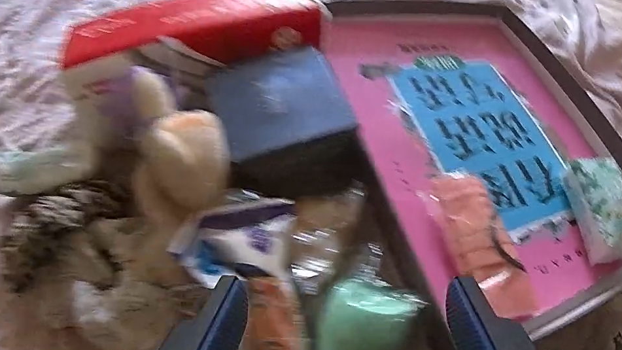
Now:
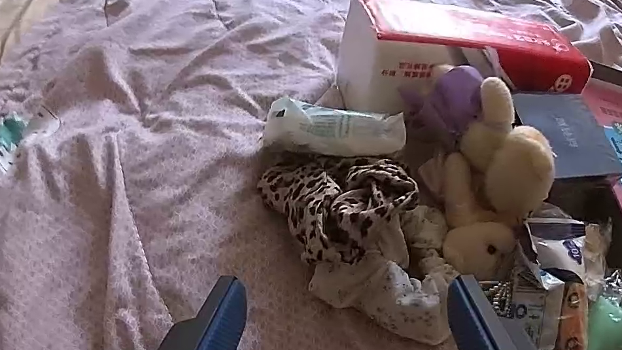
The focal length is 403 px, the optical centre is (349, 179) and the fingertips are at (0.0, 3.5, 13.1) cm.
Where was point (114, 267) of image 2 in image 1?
out of view
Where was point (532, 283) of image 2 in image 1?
[199, 284]
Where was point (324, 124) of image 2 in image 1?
[18, 169]
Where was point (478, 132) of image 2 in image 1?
[140, 134]
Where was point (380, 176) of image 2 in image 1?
[32, 210]
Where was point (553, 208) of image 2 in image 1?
[241, 193]
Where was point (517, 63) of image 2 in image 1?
[208, 40]
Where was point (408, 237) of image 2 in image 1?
[107, 253]
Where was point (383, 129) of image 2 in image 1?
[62, 158]
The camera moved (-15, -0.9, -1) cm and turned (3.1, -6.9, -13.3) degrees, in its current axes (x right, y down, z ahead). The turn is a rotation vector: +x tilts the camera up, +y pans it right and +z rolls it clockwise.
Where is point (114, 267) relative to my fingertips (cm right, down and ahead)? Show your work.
Match in image 1: out of view, so can't triangulate
Estimated depth ≈ 18.0 cm
Right of the camera ≈ -12.3 cm
Down from the camera ≈ 4.6 cm
From the fingertips = (right, down, depth) - fingertips = (-12.3, 4.6, 18.0) - (0.0, 3.5, 13.1) = (-12.3, 1.1, 4.9) cm
Is that point where the fingertips would close? no
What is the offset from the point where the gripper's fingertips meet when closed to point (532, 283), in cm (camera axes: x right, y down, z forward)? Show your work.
Match in image 1: (199, 284)
Lens distortion: too large to triangulate
Estimated depth ≈ 18.9 cm
Right of the camera ≈ 9.5 cm
Down from the camera ≈ 5.4 cm
From the fingertips = (right, down, depth) - fingertips = (9.5, 5.4, 18.9) - (0.0, 3.5, 13.1) = (9.5, 1.9, 5.8) cm
Is that point where the fingertips would close? no
